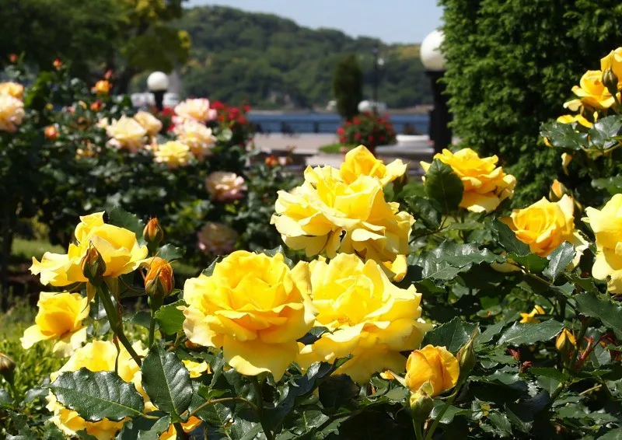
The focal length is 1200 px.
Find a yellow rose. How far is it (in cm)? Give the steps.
Pixel: (342, 218)
Edges: (277, 204), (409, 232)
Apparent size = sqrt((409 - 277)**2 + (232 - 204)**2) = 135 px
Real size ~ 11.2 cm
Depth = focal length * real size / apparent size = 1200 * 11.2 / 135 = 99.6 cm
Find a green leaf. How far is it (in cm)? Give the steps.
Pixel: (97, 395)
Edges: (50, 384), (143, 405)
Apparent size = sqrt((143 - 50)**2 + (405 - 384)**2) = 95 px
Real size ~ 7.7 cm
Depth = focal length * real size / apparent size = 1200 * 7.7 / 95 = 97.3 cm
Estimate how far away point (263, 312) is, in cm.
93.7
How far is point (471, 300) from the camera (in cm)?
107.2
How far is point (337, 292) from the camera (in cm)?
96.3
